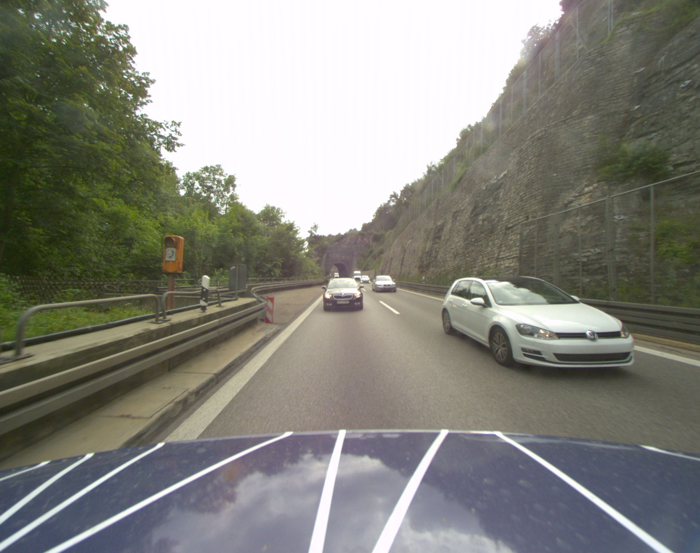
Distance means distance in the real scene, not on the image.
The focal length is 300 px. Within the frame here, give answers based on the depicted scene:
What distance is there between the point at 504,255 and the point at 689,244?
6.53 metres

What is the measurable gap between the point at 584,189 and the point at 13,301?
62.2 feet

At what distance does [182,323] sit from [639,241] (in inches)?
560

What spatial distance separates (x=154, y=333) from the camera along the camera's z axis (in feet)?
13.8

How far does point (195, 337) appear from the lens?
502 cm

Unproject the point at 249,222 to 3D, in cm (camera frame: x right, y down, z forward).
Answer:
(-1033, -552, 3072)

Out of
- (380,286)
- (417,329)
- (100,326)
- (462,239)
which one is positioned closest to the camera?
(100,326)

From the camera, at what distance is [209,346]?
518 cm

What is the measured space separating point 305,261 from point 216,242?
67.3ft

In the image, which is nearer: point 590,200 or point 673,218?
point 673,218

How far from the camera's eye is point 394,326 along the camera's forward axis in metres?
9.70

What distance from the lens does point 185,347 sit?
14.3 feet

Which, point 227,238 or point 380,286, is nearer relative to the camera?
point 227,238

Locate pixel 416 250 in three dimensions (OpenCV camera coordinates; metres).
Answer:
(7.75, -3.02, 35.74)

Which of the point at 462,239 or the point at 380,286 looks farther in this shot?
the point at 380,286

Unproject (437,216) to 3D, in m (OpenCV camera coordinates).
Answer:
(9.33, -6.42, 32.70)

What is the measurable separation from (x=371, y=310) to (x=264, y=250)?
75.6ft

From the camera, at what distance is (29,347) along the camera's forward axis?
426 cm

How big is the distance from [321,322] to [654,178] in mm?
13114

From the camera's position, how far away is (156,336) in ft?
13.6

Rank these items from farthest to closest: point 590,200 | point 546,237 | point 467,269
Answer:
point 467,269 → point 546,237 → point 590,200

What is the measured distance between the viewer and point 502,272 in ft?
50.5

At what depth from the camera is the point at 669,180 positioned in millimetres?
11061
